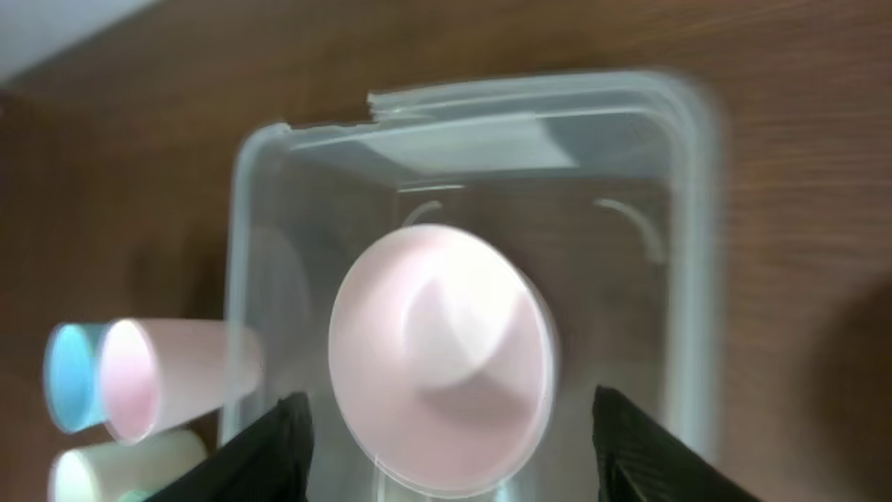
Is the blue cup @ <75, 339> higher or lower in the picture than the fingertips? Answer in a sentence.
In the picture, the blue cup @ <75, 339> appears higher than the fingertips.
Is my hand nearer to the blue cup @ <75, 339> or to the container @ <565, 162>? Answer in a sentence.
The container — that one's closer.
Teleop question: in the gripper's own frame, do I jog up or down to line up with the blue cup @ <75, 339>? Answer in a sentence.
Move down.
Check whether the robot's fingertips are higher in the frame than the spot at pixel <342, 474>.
Yes.
